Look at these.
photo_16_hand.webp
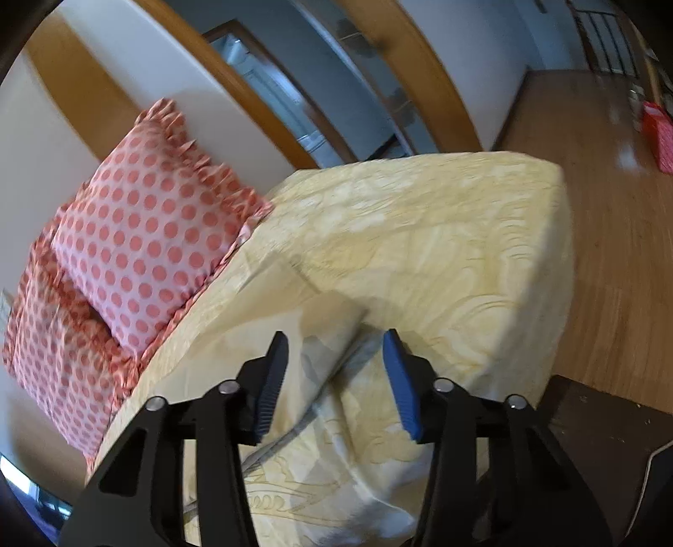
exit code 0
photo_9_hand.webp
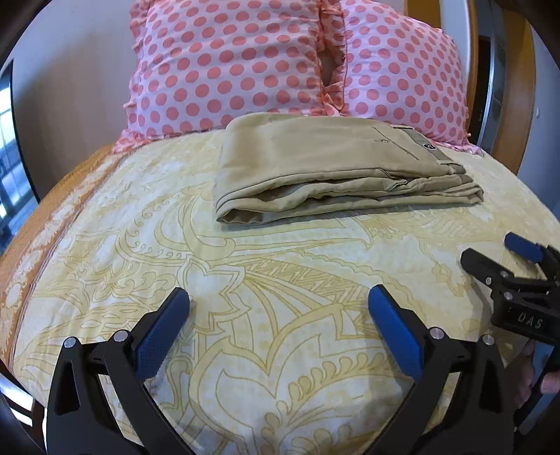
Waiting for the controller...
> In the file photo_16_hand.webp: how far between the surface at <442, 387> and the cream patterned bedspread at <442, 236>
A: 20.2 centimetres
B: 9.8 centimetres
B
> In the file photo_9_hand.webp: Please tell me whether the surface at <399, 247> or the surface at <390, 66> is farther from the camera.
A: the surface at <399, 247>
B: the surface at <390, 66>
B
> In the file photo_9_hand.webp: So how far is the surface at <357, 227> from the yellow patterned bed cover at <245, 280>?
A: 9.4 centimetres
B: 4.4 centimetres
A
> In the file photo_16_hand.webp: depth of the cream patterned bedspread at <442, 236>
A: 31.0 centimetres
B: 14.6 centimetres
B
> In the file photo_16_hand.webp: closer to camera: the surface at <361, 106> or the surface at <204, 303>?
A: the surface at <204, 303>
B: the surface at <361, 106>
A
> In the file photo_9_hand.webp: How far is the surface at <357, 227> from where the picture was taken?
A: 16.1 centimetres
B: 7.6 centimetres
A
